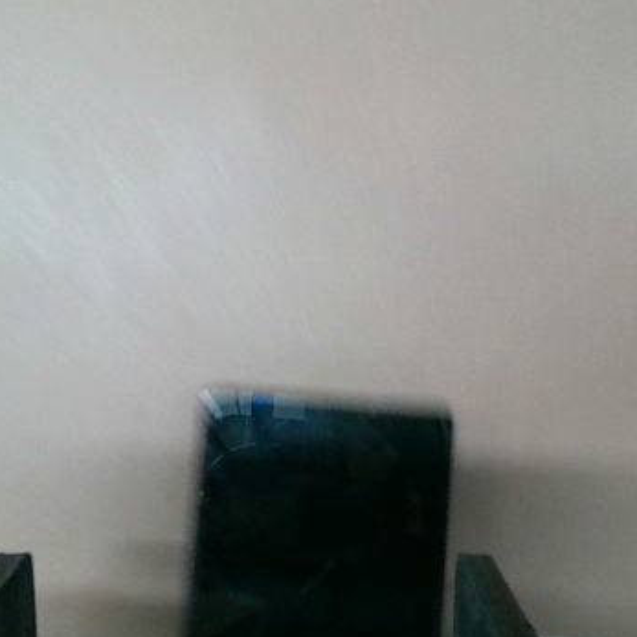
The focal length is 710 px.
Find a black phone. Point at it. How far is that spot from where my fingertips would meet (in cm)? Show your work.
Where the fingertips would meet: at (245, 570), depth: about 16.4 cm
Black phone: at (314, 604), depth: about 16.4 cm
Forward = object depth - fingertip depth = 16.4 - 16.4 = 0.0 cm
Right of the fingertips: about 1.6 cm
Down from the fingertips: about 0.8 cm
Straight-line distance = sqrt(forward^2 + right^2 + down^2) = sqrt(0.0^2 + 1.6^2 + 0.8^2) = 1.8 cm
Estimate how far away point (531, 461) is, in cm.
20.4
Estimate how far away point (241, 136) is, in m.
0.208
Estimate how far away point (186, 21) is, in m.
0.210
